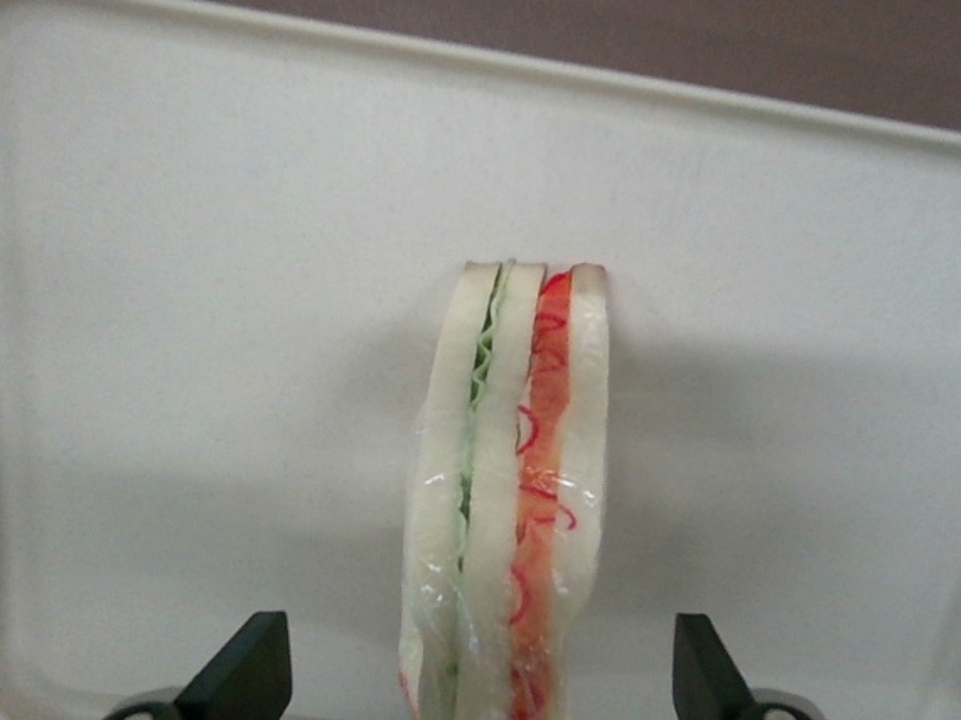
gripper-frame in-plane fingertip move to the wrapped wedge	5 millimeters to the right, then 22 millimeters up
